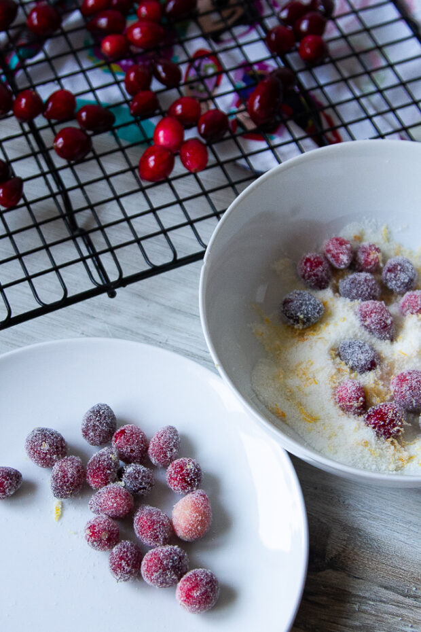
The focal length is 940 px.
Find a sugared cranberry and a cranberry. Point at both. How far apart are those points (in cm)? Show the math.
Sugared cranberry: pixel (192, 516), depth ≈ 31.5 cm
Cranberry: pixel (164, 566), depth ≈ 30.8 cm
Difference across the image ≈ 1.7 cm
Depth difference = 31.5 − 30.8 = 0.7 cm
Total distance = √(difference across the image² + depth difference²) = √(1.7² + 0.7²) = 1.8 cm
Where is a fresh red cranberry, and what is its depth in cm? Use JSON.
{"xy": [265, 101], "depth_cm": 38.5}
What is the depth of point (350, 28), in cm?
43.1
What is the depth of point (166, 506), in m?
0.329
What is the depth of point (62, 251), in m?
0.386
